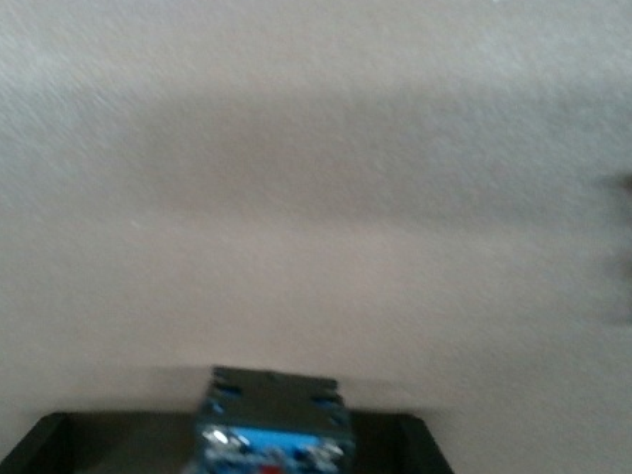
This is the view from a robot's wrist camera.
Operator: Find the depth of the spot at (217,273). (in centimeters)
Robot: Approximately 13.2 cm
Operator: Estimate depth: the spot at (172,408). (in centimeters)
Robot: Approximately 13.8 cm
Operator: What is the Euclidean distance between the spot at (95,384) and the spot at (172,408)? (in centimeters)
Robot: Approximately 2.1 cm
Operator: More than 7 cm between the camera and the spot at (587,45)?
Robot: Yes
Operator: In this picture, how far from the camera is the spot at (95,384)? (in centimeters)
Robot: Approximately 13.5 cm
